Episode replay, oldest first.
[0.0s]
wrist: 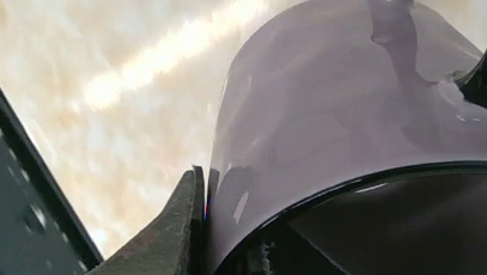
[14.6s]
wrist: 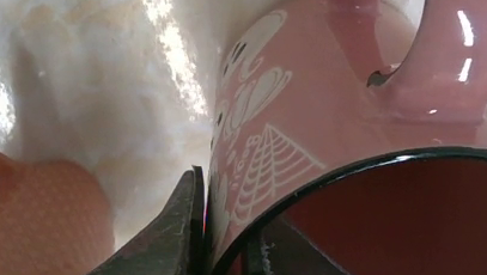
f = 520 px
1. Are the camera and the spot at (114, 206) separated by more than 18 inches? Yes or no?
no
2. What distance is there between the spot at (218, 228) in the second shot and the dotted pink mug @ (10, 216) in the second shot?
4.2 inches
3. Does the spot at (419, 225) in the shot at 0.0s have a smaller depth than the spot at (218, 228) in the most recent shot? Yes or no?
no
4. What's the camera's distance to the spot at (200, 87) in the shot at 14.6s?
8.2 inches
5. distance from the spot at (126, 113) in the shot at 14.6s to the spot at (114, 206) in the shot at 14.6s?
2.0 inches
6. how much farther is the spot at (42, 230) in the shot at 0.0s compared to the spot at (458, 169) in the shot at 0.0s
10.1 inches
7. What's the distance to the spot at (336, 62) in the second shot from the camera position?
4.7 inches
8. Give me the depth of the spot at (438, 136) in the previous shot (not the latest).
3.6 inches
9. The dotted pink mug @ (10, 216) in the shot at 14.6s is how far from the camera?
7.0 inches
